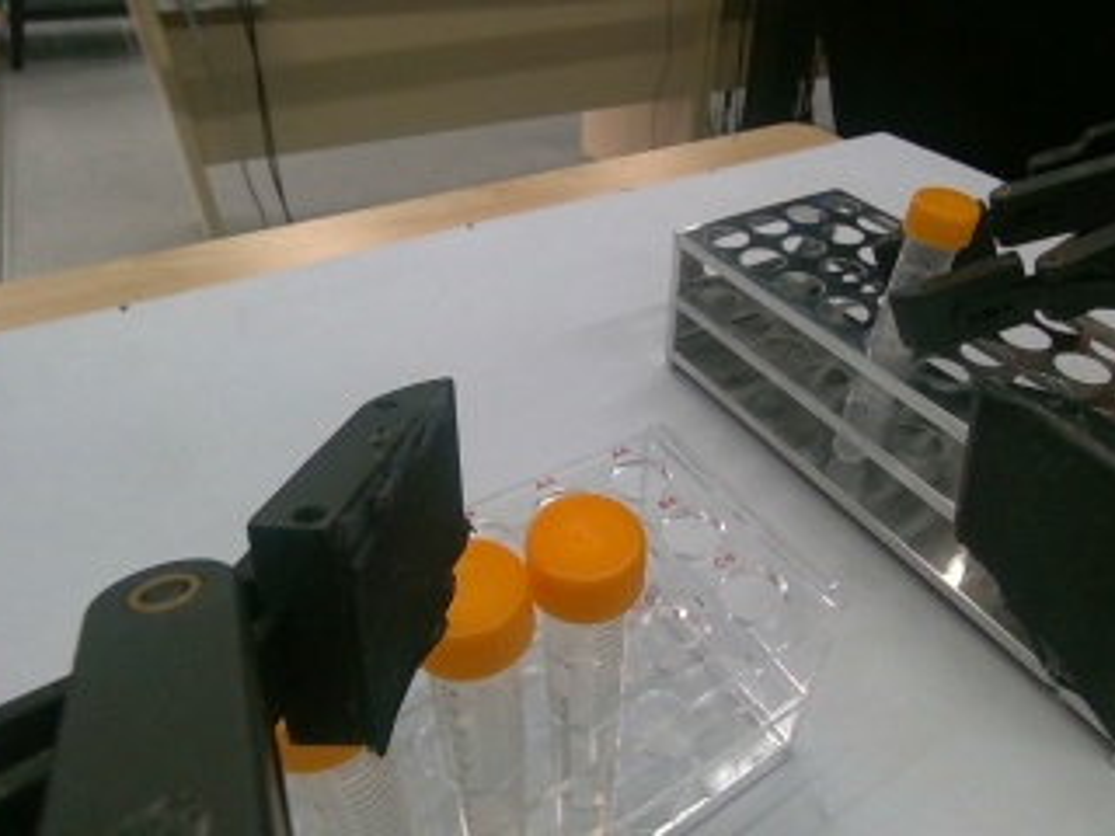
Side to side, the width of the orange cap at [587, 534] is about 0.019 m.
